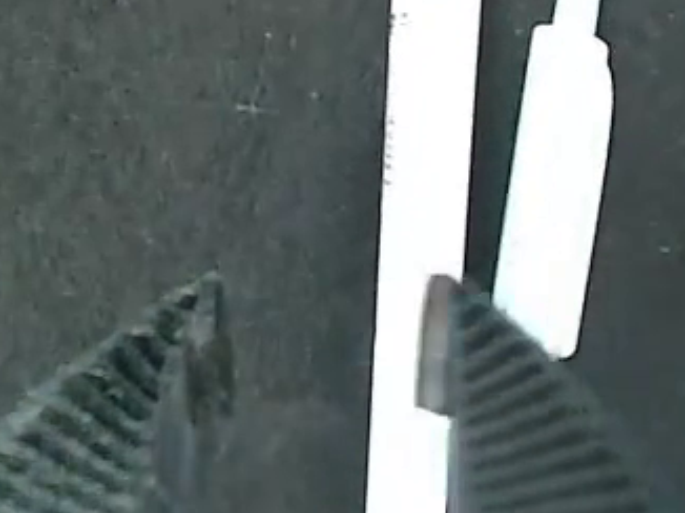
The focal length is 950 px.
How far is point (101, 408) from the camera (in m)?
0.102
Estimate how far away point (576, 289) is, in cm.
14.5
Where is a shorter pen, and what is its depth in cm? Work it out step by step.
Location: (559, 162)
Endpoints: (513, 147), (605, 161)
Size in pixels = √((605 − 513)² + (161 − 147)²) = 93 px
True size ≈ 1.4 cm
Depth = focal length × true size ÷ size in pixels = 950 × 1.4 ÷ 93 = 14.3 cm
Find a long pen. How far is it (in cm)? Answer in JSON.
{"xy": [417, 196], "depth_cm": 14.0}
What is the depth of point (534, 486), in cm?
9.2
